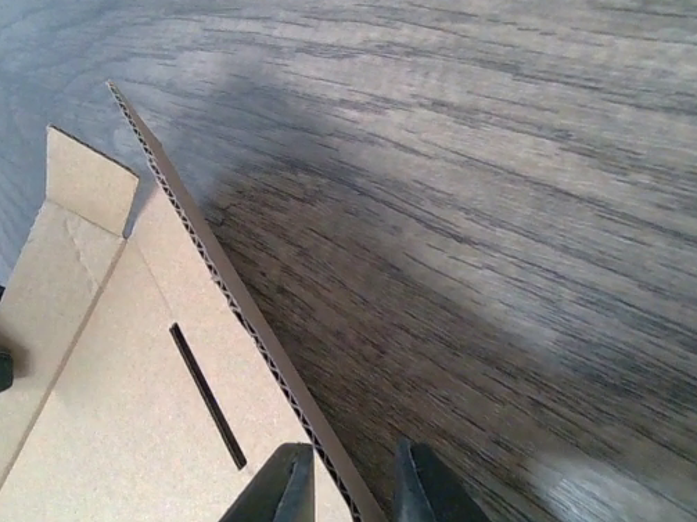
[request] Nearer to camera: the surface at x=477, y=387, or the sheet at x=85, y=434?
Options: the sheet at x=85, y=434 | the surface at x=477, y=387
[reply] the surface at x=477, y=387
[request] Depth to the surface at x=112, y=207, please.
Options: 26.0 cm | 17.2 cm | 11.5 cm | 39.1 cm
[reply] 17.2 cm
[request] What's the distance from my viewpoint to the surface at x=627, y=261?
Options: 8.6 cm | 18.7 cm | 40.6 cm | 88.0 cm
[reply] 8.6 cm
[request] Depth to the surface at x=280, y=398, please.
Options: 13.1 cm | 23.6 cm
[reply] 13.1 cm
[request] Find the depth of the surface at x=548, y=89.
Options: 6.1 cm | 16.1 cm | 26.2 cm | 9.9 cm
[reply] 9.9 cm
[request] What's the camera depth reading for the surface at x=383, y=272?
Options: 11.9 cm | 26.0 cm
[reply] 11.9 cm
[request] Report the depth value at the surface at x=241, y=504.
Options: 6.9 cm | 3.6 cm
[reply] 6.9 cm
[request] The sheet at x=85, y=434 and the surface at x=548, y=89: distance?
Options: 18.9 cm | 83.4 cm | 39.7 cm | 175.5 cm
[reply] 18.9 cm
